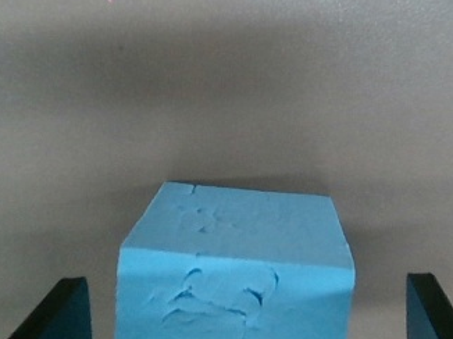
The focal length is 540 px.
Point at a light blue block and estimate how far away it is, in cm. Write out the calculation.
Location: (235, 278)
Endpoints: (117, 300), (348, 315)
Size in the image = sqrt((348 - 117)^2 + (315 - 300)^2) = 231 px
Real size: about 5.9 cm
Distance = focal length * real size / size in the image = 540 * 5.9 / 231 = 13.8 cm
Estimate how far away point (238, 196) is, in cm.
18.4
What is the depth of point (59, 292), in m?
0.138
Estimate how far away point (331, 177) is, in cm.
19.4
